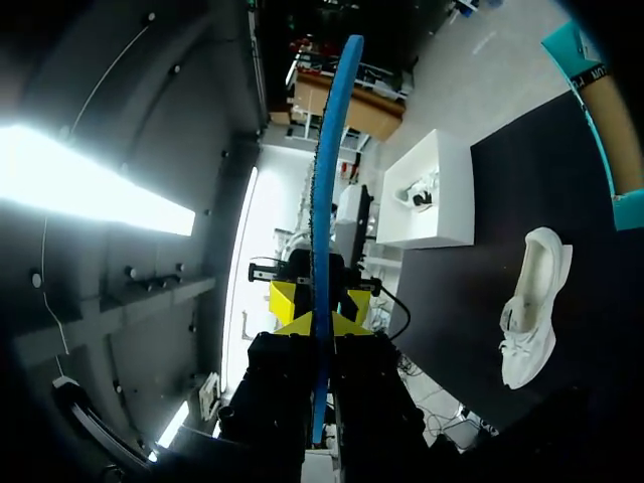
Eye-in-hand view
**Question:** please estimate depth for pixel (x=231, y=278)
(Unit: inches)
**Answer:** 178.9 in

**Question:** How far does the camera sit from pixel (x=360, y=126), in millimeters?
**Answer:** 3351 mm

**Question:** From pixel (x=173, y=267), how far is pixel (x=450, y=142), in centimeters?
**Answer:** 423.9 cm

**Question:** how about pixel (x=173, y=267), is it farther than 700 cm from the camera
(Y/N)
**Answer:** N

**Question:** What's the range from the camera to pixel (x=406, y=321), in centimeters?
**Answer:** 70.8 cm

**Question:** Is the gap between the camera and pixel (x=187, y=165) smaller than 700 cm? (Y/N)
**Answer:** Y

